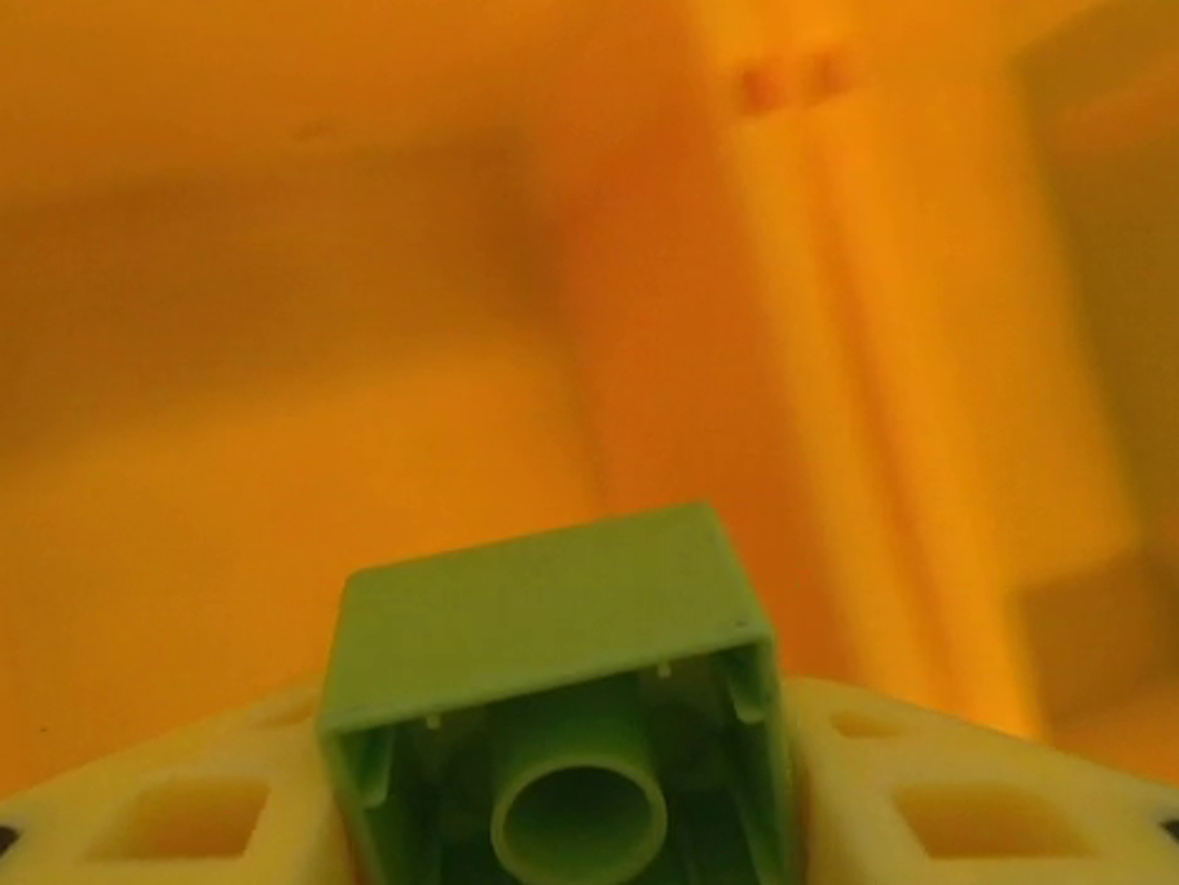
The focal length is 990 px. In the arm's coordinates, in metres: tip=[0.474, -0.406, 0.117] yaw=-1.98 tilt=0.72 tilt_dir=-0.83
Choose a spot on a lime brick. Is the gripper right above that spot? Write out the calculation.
Lime brick: at (544, 629)
Spot straight below the gripper: (587, 723)
Gap right in the image ≈ -0.011 m
Gap up in the image ≈ 0.010 m
Image right, in the arm's axes = (cos(yaw), sin(yaw)) = (cos(-1.98), sin(-1.98)) = (-0.398, -0.917)
Image up, in the arm's axes = (-sin(yaw), cos(yaw)) = (0.917, -0.398)
Move = gap right * image right + gap up * image up = -0.011 * (-0.398, -0.917) + 0.010 * (0.917, -0.398) = (0.014, 0.006) m
Goal = tip + move = (0.474, -0.406) + (0.014, 0.006) = (0.488, -0.400) m
Length of the move = sqrt(0.014^2 + 0.006^2) = 0.015 m
Lined up (within 0.02 m)? 0.015 < 0.02, so yes
